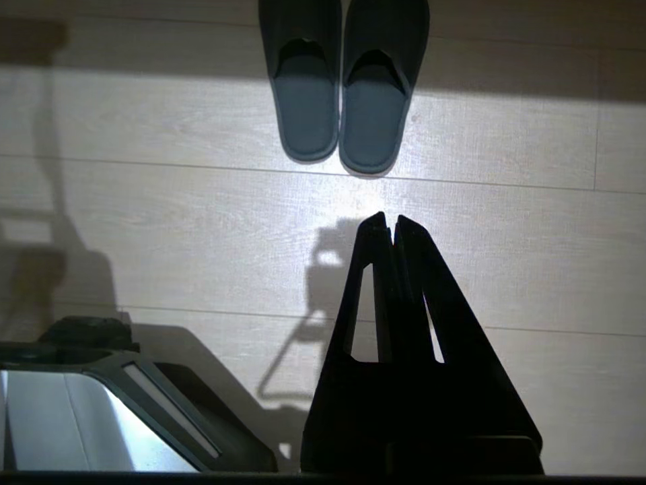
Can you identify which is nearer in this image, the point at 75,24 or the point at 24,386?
the point at 24,386

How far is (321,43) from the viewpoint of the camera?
530 mm

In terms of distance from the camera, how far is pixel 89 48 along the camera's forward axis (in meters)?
0.613

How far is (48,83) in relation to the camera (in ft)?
2.027

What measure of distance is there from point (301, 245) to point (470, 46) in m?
0.352

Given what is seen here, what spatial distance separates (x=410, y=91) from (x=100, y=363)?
1.536ft

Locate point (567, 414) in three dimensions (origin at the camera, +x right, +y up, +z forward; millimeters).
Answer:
(333, -234, 562)

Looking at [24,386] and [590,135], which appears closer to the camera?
[24,386]

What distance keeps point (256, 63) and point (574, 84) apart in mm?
431

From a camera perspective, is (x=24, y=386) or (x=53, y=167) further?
(x=53, y=167)

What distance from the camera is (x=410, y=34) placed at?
54.7 cm

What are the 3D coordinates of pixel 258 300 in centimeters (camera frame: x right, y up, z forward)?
(-8.5, -7.8, 59.7)

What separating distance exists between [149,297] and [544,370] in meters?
0.544

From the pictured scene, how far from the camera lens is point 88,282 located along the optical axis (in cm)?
61.5

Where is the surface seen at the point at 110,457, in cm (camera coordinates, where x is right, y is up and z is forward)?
(-17.0, -17.2, 36.0)

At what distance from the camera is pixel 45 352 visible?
0.399 metres

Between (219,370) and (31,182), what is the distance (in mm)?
361

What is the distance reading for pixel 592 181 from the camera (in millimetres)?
558

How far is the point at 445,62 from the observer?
1.882ft

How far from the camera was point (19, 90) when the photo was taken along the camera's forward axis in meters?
0.621

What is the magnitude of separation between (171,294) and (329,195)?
0.252 metres
